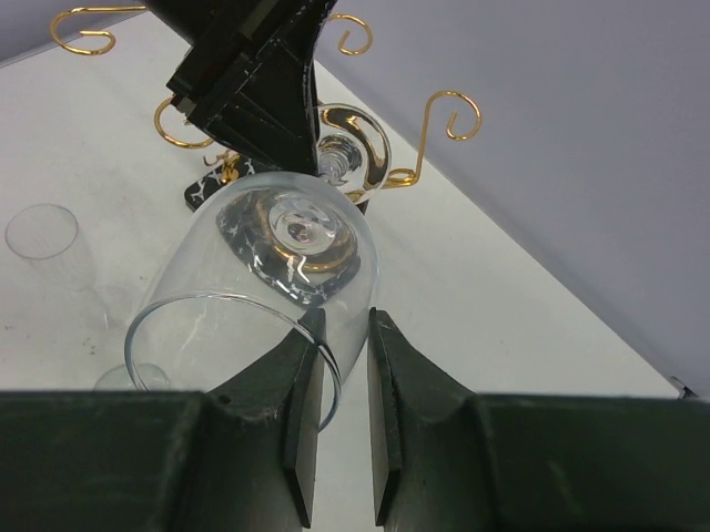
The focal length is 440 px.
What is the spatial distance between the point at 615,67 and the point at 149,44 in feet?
2.308

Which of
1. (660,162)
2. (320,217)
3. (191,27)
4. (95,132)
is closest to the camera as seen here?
(320,217)

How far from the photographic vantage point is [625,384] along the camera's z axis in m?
0.679

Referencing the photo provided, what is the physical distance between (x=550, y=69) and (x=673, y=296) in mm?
376

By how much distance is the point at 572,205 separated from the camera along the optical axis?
649mm

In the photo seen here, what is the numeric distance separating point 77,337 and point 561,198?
27.13 inches

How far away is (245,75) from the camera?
8.46 inches

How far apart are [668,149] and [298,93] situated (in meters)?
0.493

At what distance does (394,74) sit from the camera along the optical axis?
0.727 meters

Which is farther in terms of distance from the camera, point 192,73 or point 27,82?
point 27,82

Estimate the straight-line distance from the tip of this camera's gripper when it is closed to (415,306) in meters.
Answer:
0.511

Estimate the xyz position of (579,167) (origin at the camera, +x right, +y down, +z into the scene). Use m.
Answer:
(0.316, -0.135, 0.603)

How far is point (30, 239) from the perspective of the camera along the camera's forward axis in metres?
0.371

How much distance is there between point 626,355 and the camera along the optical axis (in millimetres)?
701

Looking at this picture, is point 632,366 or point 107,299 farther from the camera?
point 632,366

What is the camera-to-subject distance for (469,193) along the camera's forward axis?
0.760 metres

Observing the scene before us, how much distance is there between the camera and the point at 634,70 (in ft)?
1.592

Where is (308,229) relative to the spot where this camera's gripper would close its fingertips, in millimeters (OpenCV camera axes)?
(-14, -32, 20)

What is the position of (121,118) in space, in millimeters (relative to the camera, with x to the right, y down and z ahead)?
(-354, -225, 663)

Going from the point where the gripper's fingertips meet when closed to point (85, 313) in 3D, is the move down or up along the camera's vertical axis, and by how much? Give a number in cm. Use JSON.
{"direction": "down", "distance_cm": 4.2}

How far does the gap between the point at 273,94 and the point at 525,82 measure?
46.9cm

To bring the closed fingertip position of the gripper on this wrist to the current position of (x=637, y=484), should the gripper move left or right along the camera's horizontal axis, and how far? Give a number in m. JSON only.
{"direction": "right", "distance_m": 0.022}

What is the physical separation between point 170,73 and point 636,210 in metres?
0.740

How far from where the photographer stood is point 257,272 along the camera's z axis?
0.500ft

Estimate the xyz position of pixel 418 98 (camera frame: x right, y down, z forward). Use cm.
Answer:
(10.9, -27.6, 72.2)

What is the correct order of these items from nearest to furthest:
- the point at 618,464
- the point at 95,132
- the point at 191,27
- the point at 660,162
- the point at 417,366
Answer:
1. the point at 618,464
2. the point at 417,366
3. the point at 191,27
4. the point at 660,162
5. the point at 95,132

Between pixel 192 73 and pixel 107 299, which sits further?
pixel 107 299
